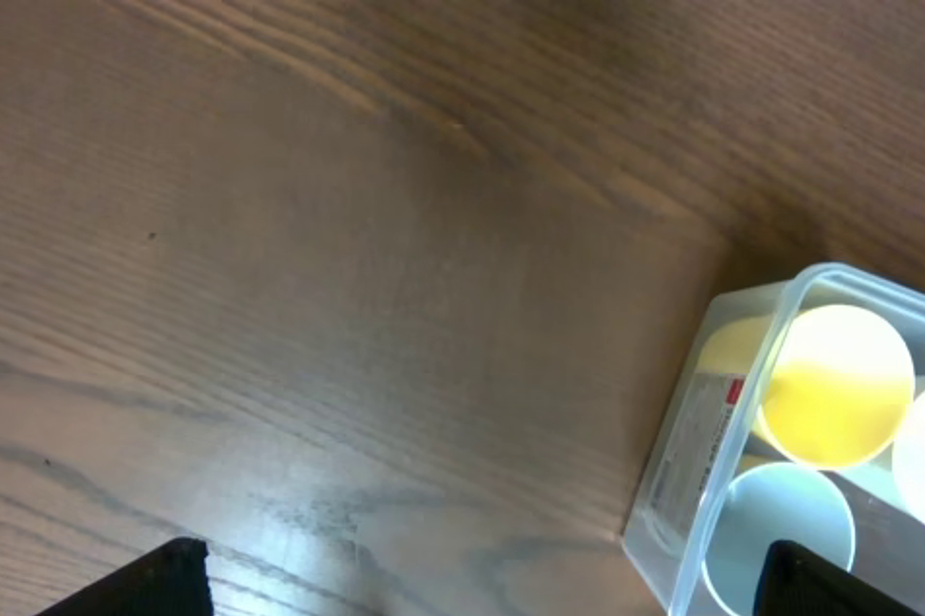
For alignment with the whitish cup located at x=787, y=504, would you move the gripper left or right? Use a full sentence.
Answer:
To line up with the whitish cup located at x=787, y=504, the gripper must shift right.
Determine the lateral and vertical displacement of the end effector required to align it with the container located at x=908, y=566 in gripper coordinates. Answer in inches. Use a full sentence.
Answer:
In gripper coordinates, pointing the fingers straight at the container located at x=908, y=566 calls for a shift of 10.8 in to the right and 8.9 in down.
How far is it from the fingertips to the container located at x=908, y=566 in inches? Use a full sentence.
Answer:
The separation between the fingertips and the container measures 16.6 in.
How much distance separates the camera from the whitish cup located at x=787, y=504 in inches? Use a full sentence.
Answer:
From where the picture was taken, the whitish cup located at x=787, y=504 is about 11.6 in away.
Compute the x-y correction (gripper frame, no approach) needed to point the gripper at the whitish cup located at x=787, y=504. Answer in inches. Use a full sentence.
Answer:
In gripper coordinates, pointing the fingers straight at the whitish cup located at x=787, y=504 calls for a shift of 5.8 in to the right and 4.8 in down.
